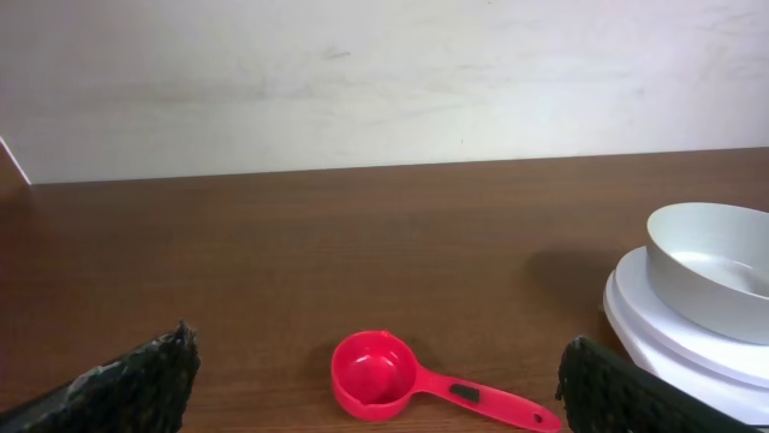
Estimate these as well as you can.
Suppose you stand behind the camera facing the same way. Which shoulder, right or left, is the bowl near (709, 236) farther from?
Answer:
left
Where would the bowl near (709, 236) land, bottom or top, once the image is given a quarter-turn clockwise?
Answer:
bottom
